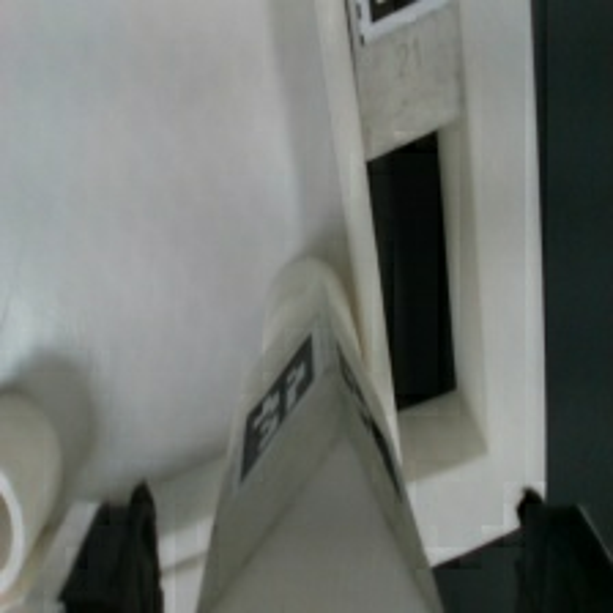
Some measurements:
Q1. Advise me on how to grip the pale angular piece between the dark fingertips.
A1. Close the fingers evenly on its opposite sides and avoid scraping the printed markers.

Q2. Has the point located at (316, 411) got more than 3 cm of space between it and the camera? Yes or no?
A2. Yes

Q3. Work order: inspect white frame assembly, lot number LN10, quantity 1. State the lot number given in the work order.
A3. The lot number is LN10.

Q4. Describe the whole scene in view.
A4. A pale, angular piece with black-and-white square markers on its faces rises from the bottom of the view, with dark gripper tips on either side. Behind it are a smooth whitish surface and a white frame with a dark rectangular opening. A rounded white tube-like part shows at the lower left, and a dark area runs down the right side.

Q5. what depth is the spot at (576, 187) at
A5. 16.3 cm

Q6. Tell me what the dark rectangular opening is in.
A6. The dark rectangular opening is in the white frame on the right side of the view.

